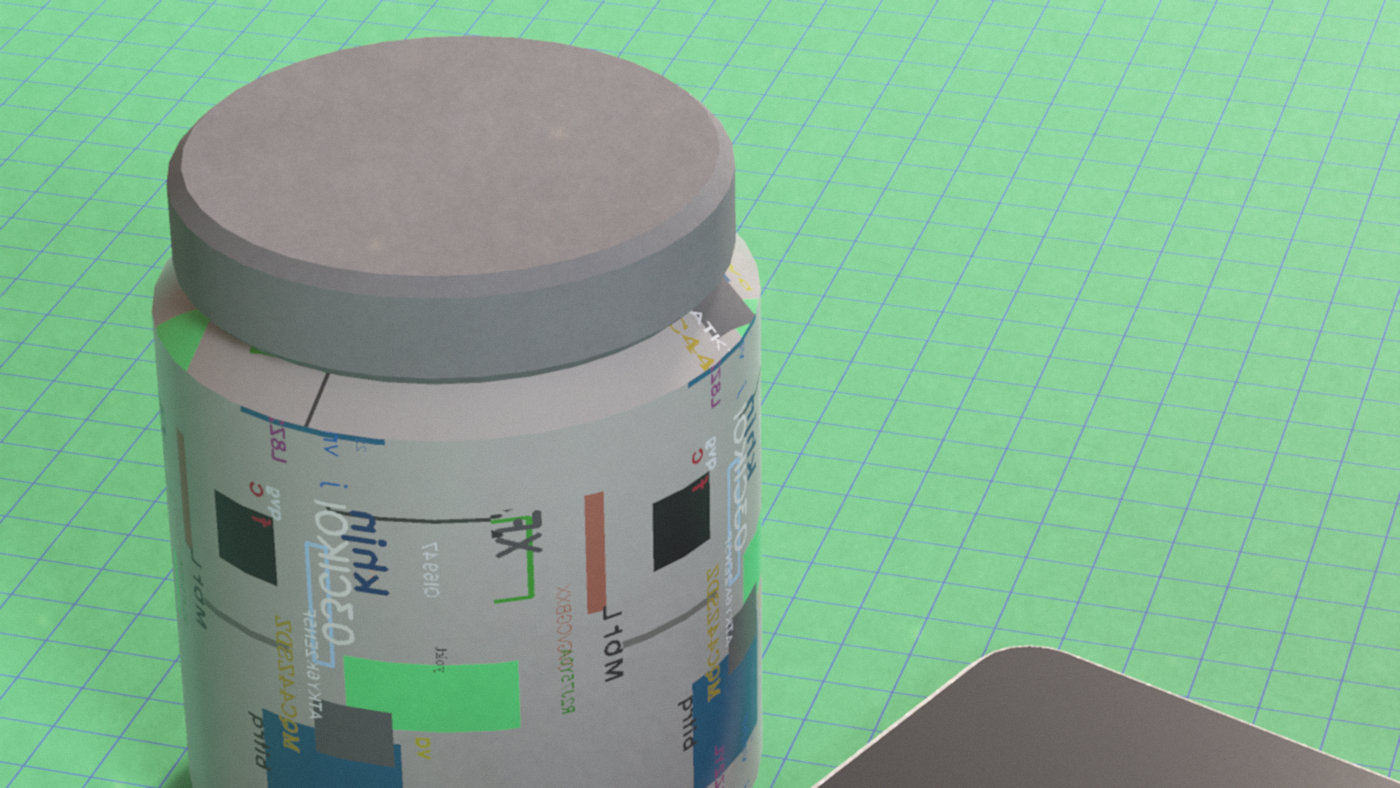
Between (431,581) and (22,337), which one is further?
(22,337)

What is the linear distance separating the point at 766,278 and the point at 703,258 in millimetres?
187

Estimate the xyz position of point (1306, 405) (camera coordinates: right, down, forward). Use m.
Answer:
(0.096, 0.002, 0.692)

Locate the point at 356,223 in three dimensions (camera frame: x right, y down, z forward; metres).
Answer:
(-0.042, -0.021, 0.538)

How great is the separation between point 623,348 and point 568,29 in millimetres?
286

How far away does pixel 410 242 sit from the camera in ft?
1.75

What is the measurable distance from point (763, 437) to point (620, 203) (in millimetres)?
148

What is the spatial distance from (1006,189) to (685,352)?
8.76 inches

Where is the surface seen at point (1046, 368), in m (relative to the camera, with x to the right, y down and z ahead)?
(0.056, -0.004, 0.704)

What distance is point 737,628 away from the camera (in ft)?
1.88

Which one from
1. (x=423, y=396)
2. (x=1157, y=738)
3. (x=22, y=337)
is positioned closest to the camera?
(x=423, y=396)

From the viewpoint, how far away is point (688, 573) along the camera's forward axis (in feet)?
1.83

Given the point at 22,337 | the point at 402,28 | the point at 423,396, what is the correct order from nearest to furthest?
the point at 423,396 < the point at 22,337 < the point at 402,28

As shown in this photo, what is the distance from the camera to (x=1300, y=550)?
0.66 metres

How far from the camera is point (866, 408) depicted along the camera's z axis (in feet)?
2.27

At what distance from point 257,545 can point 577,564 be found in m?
0.04

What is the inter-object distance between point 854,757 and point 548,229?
0.10 meters

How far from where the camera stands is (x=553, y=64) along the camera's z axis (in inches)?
22.72

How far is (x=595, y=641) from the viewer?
551 millimetres

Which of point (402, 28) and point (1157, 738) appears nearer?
point (1157, 738)

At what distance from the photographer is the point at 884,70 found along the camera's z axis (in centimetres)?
80.1

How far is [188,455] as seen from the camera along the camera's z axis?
554mm

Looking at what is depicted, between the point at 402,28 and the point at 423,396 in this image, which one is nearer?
the point at 423,396
